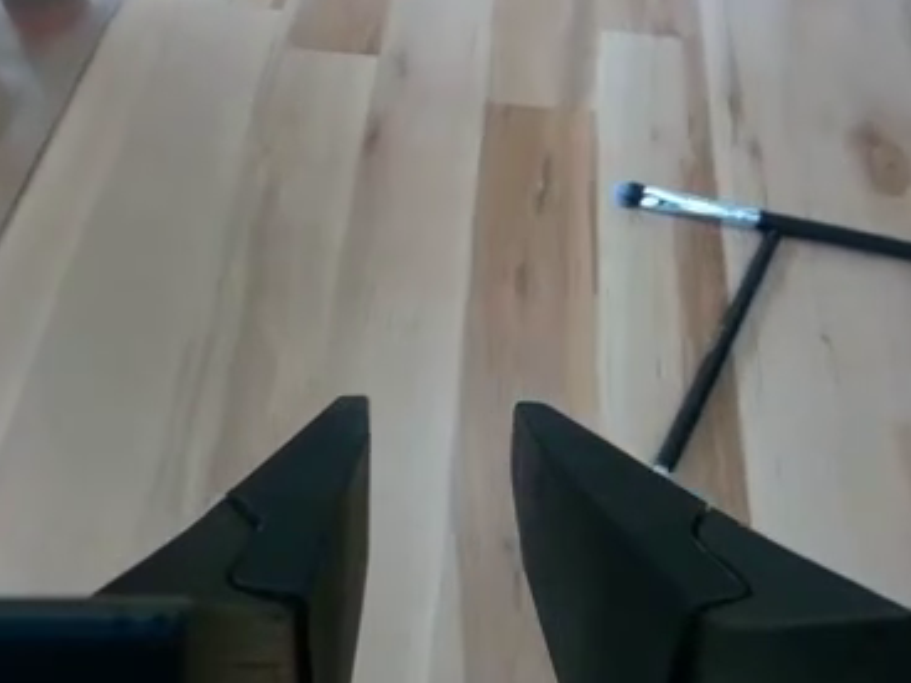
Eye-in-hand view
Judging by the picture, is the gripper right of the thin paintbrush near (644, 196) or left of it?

left

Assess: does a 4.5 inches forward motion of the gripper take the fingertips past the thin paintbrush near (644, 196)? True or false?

false

